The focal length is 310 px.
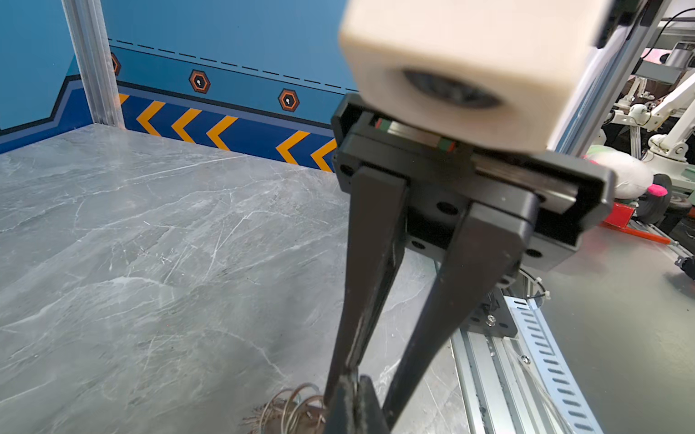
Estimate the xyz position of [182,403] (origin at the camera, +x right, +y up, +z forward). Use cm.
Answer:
(-13.2, -14.0, 24.9)

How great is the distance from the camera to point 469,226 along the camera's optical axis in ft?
0.322

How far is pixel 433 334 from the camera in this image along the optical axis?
100 mm

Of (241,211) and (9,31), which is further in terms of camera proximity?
(9,31)

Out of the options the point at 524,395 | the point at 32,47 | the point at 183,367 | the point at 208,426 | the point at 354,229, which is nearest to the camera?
the point at 354,229

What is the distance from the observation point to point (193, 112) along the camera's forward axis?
27.56 inches

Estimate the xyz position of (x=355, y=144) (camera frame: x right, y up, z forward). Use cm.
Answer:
(0.3, 2.5, 11.5)

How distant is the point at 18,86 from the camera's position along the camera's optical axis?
54.9 centimetres

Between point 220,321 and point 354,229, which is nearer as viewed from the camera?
point 354,229

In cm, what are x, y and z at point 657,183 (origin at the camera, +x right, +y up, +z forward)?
(65.7, 6.6, 63.1)

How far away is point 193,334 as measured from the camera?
299mm

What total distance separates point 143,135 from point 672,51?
3.769 feet

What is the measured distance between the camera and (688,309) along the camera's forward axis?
463 mm

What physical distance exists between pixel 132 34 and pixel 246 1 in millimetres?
255

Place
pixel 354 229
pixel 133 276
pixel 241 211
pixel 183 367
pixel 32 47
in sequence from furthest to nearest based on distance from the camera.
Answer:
pixel 32 47 > pixel 241 211 > pixel 133 276 > pixel 183 367 > pixel 354 229

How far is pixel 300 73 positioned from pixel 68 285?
1.660 feet

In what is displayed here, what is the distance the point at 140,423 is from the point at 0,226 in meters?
0.322

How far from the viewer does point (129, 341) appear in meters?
0.284

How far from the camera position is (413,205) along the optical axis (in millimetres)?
124

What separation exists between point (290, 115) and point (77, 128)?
0.450 meters

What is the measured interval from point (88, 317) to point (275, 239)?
21.0 centimetres

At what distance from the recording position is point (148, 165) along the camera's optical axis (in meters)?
0.549

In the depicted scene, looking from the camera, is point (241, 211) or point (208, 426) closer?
point (208, 426)
